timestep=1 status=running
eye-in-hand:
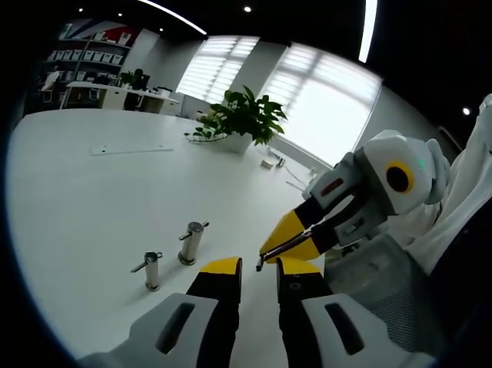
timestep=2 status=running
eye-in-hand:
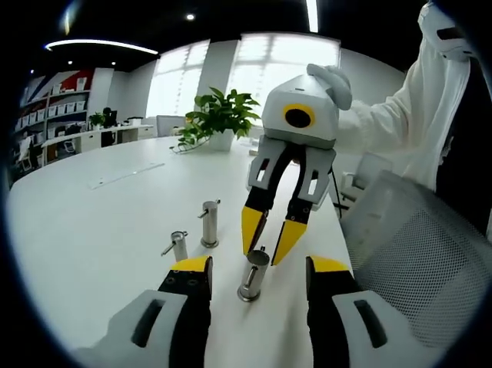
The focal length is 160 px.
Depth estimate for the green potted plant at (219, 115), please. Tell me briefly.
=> It's about 77.8 cm away.
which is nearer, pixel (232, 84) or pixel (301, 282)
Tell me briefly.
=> Pixel (301, 282) is in front.
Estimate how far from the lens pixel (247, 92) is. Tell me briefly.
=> That's 230.2 cm.
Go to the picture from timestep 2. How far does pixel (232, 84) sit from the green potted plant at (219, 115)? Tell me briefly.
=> Just about 206.3 cm.
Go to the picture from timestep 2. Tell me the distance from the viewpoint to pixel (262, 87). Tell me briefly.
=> Estimated at 221.3 cm.
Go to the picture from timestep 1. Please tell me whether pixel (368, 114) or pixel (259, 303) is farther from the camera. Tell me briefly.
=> That's pixel (368, 114).
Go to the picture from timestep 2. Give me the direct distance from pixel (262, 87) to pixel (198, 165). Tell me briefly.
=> About 226.1 cm apart.
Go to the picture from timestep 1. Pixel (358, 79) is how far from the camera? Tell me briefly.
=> Its depth is about 176.5 cm.
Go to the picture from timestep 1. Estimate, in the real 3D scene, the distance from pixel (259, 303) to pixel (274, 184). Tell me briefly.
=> 54.3 cm or so.
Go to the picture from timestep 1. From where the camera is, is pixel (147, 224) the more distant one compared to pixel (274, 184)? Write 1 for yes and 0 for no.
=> 0
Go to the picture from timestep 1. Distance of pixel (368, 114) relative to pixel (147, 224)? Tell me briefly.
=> My estimate is 273.1 cm.
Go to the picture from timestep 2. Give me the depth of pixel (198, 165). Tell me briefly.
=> Roughly 55.3 cm from the viewpoint.
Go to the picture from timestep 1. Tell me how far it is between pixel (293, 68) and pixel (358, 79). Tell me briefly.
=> Approximately 106.8 cm.
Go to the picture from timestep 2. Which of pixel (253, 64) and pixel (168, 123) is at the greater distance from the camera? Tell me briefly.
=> Pixel (253, 64), I'd say.
